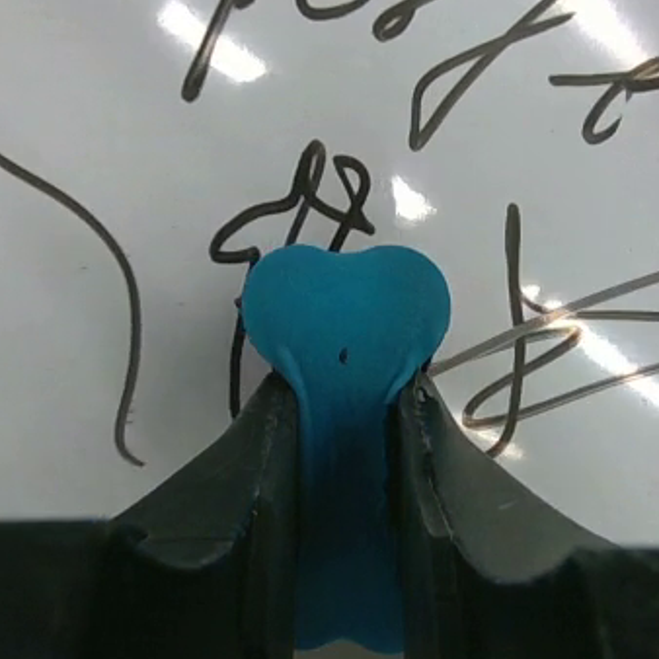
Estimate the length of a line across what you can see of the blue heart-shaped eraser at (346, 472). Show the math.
Real size: about 6.7 cm
Edges: (346, 254), (346, 636)
Size in the image = 636 - 254 = 382 px
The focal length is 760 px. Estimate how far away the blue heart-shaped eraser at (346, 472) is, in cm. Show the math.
Distance = focal length * real size / size in the image = 760 * 6.7 / 382 = 13.3 cm
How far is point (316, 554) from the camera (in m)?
0.13
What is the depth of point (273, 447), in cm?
10.8
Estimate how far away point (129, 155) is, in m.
0.18
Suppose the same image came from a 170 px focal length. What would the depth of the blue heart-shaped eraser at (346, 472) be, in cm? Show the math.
Distance = focal length * real size / size in the image = 170 * 6.7 / 382 = 3.0 cm
